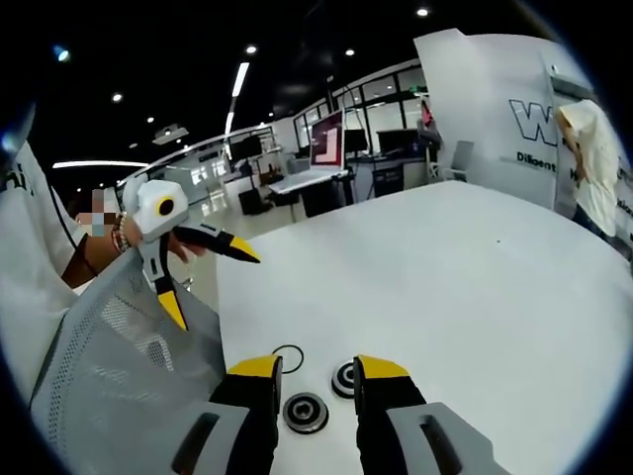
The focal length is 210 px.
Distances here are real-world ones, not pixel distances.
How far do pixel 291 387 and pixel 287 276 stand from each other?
227 mm

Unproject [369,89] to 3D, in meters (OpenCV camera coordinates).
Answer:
(1.011, -3.257, 3.094)

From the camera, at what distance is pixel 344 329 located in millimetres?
261

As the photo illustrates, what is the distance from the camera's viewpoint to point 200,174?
4519 millimetres

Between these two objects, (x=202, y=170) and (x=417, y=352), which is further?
(x=202, y=170)

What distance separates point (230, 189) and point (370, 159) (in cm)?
271.8

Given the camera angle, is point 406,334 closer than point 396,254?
Yes

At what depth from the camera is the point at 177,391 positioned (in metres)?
0.169

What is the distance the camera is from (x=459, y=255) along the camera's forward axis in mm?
346

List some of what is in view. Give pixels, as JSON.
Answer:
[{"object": "rubber ring", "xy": [288, 359]}]

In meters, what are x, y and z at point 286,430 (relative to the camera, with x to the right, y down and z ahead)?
(-0.031, 0.174, 0.149)

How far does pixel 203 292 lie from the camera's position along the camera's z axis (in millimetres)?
1848

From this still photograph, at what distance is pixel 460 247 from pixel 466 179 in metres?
1.867

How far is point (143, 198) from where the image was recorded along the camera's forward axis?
18.1cm

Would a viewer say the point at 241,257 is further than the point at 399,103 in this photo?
No

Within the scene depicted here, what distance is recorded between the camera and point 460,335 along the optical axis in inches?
8.00

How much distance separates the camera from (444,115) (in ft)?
5.298

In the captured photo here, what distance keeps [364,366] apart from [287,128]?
5935 millimetres
